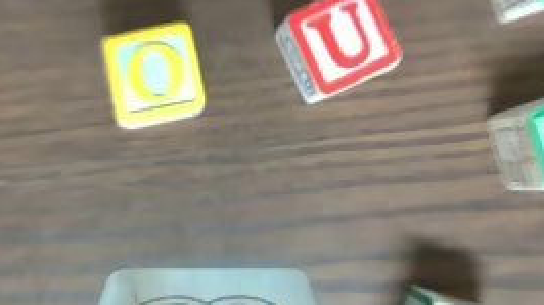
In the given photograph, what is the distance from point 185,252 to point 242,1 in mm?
97

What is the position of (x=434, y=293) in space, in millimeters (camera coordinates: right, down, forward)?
(58, 51, 248)

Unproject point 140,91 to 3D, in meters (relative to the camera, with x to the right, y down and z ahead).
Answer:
(-0.044, -0.020, 0.215)

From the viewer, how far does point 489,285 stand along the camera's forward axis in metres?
0.263

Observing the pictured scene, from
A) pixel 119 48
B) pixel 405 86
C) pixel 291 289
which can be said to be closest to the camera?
pixel 291 289

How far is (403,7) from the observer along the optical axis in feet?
0.850

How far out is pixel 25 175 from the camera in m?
0.239

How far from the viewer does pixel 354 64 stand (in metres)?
0.225

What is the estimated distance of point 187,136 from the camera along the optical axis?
9.73 inches

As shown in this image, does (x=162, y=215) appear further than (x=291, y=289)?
Yes

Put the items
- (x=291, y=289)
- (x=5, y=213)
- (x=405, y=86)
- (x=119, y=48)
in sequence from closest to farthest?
(x=291, y=289) → (x=119, y=48) → (x=5, y=213) → (x=405, y=86)

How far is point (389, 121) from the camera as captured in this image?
0.258m

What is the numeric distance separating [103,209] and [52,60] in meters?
0.059

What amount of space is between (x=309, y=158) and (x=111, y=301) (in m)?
0.171

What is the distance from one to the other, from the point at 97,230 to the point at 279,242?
0.068 m

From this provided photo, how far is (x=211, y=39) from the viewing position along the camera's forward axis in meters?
0.249

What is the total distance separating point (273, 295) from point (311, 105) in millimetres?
168

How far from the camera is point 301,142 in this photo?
0.831ft

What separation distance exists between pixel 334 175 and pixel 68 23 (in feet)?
0.375

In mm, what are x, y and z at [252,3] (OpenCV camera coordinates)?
(-8, -56, 251)

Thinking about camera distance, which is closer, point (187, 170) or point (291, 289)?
point (291, 289)

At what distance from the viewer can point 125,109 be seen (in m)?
0.215

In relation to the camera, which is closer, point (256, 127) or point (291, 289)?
point (291, 289)
